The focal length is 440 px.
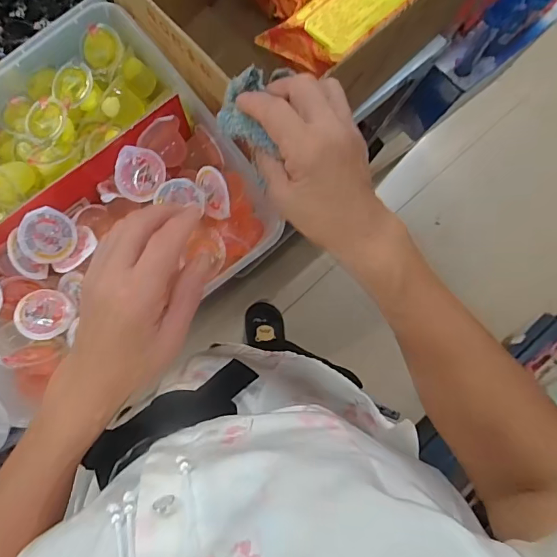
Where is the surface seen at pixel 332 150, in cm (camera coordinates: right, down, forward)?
(3.4, -8.6, 29.4)

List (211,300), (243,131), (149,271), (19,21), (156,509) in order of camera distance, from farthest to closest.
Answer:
(211,300) > (19,21) > (243,131) > (149,271) > (156,509)

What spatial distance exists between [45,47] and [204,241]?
9.94 inches

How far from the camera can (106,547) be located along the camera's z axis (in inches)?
9.01

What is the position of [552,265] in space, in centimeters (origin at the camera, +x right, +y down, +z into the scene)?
(96.3, -5.7, 172.6)

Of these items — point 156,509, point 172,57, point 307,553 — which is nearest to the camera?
point 307,553

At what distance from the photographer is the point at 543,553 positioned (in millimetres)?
232

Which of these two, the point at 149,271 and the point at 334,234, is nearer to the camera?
the point at 149,271

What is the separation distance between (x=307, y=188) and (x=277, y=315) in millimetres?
999

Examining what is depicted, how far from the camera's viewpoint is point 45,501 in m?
0.279

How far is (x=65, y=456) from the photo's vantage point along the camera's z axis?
281mm

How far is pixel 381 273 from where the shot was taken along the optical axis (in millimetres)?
318

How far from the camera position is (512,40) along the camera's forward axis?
66.7 centimetres

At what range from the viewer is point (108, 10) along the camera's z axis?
0.394 metres

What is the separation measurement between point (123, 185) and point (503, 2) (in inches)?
19.92

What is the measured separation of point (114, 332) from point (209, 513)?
0.117m

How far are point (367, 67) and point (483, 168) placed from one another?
4.821ft

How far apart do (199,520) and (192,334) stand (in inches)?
42.04

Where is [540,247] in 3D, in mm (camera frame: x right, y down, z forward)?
(938, -122, 1747)

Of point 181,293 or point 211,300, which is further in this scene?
point 211,300

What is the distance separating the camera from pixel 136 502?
0.244 m

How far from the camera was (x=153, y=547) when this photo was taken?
0.737 feet

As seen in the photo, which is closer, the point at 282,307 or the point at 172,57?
the point at 172,57
